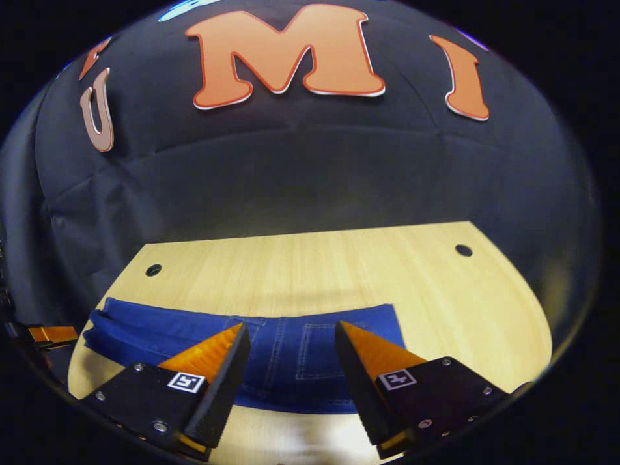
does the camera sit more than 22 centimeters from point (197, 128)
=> Yes.
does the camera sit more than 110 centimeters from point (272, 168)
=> No.
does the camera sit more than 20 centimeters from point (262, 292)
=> Yes.
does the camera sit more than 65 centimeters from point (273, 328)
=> No.
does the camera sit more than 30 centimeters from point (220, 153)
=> Yes.
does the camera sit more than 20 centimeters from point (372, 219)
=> Yes.
